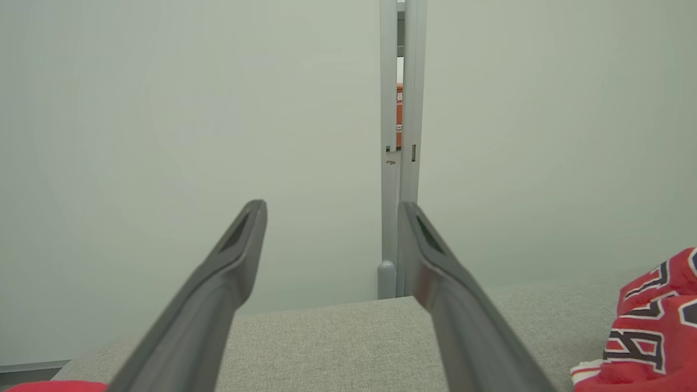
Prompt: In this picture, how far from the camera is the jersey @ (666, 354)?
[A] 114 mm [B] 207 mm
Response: B

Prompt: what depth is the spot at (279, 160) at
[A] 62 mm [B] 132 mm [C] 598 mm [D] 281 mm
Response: C

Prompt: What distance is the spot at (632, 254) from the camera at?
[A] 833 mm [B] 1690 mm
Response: A

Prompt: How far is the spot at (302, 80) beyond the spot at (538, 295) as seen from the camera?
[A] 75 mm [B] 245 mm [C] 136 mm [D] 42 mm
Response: C

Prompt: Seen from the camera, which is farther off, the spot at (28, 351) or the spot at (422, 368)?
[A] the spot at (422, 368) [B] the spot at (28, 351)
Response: B

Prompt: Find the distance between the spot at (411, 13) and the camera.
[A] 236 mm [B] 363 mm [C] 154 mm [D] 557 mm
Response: D

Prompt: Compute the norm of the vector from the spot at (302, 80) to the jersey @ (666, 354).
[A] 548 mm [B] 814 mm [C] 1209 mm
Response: A

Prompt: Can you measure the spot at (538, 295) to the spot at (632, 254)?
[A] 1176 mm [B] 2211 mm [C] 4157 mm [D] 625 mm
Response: D

